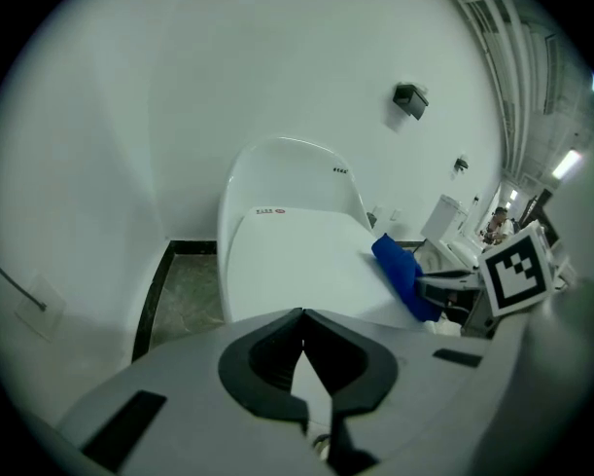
For this image, determine the depth of the blue cloth. Answer: 19.4 centimetres
What depth does the camera see point column 186, row 303 at? Answer: 50.7 centimetres
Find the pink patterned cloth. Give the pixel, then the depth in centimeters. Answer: I can't answer that: there isn't a pink patterned cloth in the photo.
Estimate the distance from the camera to point column 215, row 157. Answer: 50.9 centimetres
